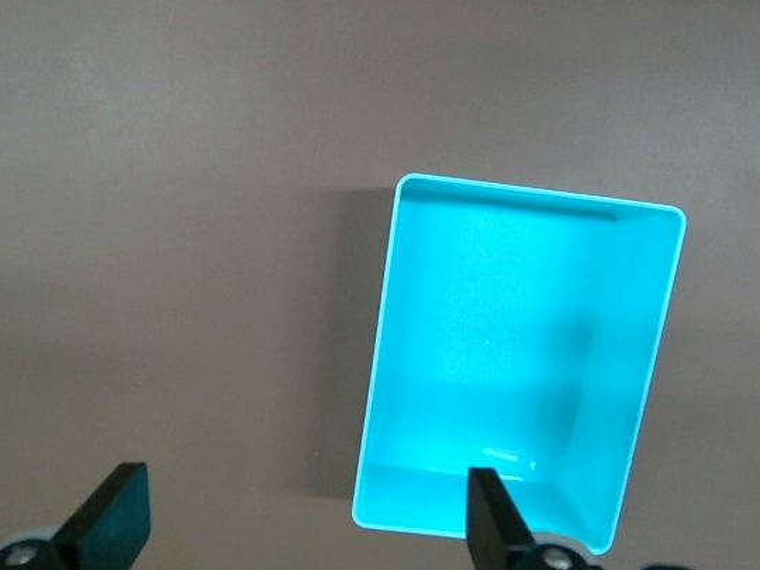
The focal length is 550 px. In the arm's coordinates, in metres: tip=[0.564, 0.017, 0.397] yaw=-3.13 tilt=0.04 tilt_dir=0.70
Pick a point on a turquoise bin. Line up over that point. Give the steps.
Turquoise bin: at (528, 296)
Spot straight below the gripper: (345, 283)
Error right in the picture ≈ 0.188 m
Error up in the picture ≈ -0.014 m
Picture right, in the arm's axes = (cos(yaw), sin(yaw)) = (cos(-3.13), sin(-3.13)) = (-1.000, -0.012)
Picture up, in the arm's axes = (-sin(yaw), cos(yaw)) = (0.012, -1.000)
Move = error right × picture right + error up × picture up = 0.188 × (-1.000, -0.012) + (-0.014) × (0.012, -1.000) = (-0.188, 0.012) m
Goal = tip + move = (0.564, 0.017) + (-0.188, 0.012) = (0.376, 0.029) m
Length of the move = √((-0.188)² + 0.012²) = 0.188 m
Lined up before the move (within 0.02 m)? 0.188 ≥ 0.02, so no
